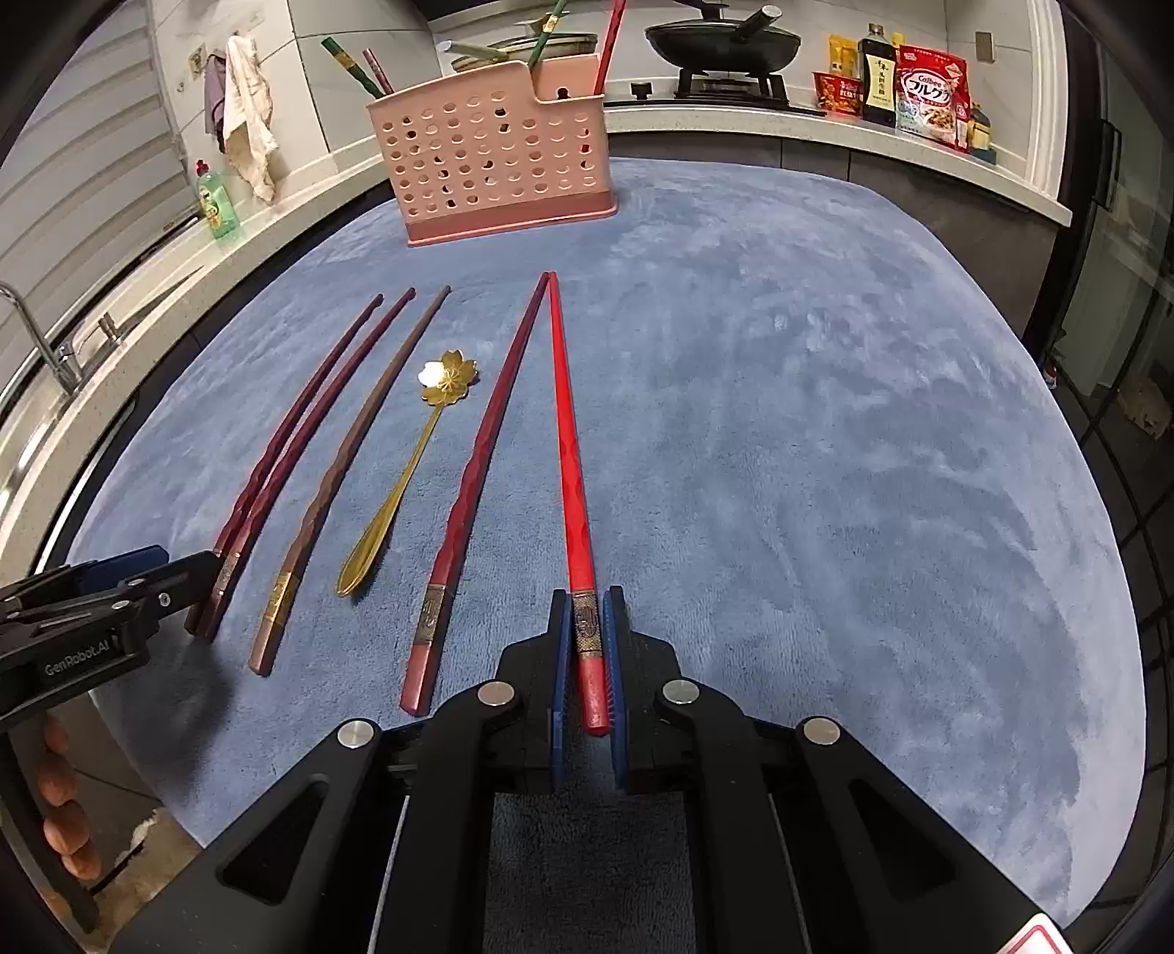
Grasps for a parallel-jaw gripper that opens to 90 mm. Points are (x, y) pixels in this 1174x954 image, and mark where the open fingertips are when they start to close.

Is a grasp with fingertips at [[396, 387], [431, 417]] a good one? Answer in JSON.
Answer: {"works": false, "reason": "slips"}

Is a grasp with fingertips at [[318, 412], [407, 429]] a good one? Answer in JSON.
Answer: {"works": false, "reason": "misses"}

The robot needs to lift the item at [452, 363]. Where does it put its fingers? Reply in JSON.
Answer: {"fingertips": [[425, 418], [475, 352]]}

